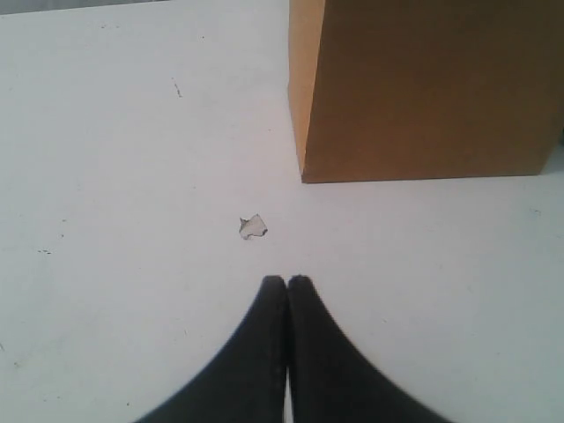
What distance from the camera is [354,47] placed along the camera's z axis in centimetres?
27.6

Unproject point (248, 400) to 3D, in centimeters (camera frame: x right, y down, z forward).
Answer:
(-0.5, 3.1, 6.4)

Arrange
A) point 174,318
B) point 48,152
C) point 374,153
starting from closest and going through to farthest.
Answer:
point 174,318, point 374,153, point 48,152

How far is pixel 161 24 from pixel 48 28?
0.527 ft

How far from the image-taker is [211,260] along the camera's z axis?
1.028 ft

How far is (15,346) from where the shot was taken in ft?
0.858

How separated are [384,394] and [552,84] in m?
0.316

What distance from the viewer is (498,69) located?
29.5cm

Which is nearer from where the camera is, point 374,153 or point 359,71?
point 359,71

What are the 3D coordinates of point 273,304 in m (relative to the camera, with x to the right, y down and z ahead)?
(-0.002, 0.025, 0.098)

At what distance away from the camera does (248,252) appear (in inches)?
12.57

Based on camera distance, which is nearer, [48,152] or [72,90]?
[48,152]

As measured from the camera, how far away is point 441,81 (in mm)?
300

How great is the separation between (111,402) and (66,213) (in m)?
0.166

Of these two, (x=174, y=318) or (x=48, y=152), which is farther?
(x=48, y=152)

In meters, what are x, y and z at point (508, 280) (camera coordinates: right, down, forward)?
(0.159, 0.062, 0.305)

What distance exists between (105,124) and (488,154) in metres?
0.363

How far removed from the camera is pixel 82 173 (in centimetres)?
38.7

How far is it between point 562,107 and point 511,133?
0.038m

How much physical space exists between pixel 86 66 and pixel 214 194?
305 millimetres

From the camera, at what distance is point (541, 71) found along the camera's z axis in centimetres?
29.9

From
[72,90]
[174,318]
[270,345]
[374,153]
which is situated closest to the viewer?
[270,345]

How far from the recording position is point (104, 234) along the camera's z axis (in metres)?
0.331
